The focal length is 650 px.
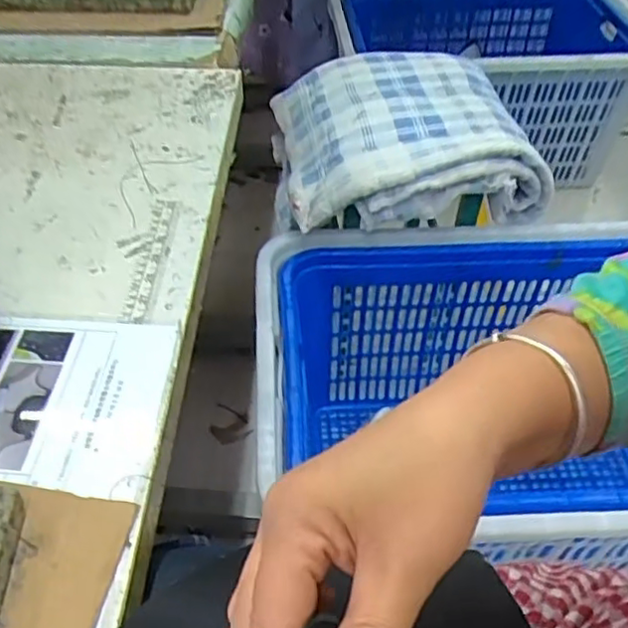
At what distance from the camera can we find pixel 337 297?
118.4 centimetres

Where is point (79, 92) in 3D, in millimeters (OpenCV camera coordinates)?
(-269, -251, 754)

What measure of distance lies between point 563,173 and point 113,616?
1.880 m

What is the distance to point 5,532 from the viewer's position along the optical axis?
34.6 centimetres

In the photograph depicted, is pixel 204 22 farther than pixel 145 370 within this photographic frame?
Yes

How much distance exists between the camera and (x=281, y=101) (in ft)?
4.286

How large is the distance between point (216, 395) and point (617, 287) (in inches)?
44.49

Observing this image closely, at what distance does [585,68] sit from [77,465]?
166.4 centimetres

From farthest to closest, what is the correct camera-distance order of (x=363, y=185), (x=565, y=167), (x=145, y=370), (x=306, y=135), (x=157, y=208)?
1. (x=565, y=167)
2. (x=306, y=135)
3. (x=363, y=185)
4. (x=157, y=208)
5. (x=145, y=370)

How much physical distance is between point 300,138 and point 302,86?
121 millimetres

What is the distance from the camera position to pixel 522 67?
1.654 meters

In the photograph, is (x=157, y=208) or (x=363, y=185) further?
(x=363, y=185)

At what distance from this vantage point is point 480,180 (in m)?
1.069

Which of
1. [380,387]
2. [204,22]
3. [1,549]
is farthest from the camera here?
[380,387]

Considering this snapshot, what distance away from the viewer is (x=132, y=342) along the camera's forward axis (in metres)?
0.488

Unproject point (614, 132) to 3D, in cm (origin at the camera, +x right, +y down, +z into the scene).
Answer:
(82.4, -49.2, 186.0)

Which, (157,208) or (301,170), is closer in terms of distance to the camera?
(157,208)

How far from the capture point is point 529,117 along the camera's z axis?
1790 mm

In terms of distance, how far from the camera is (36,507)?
0.380 m

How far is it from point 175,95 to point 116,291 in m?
0.322

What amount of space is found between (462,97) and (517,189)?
0.210 m

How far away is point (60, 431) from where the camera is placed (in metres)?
0.423

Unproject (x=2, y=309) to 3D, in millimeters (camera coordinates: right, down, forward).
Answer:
(-246, -3, 502)
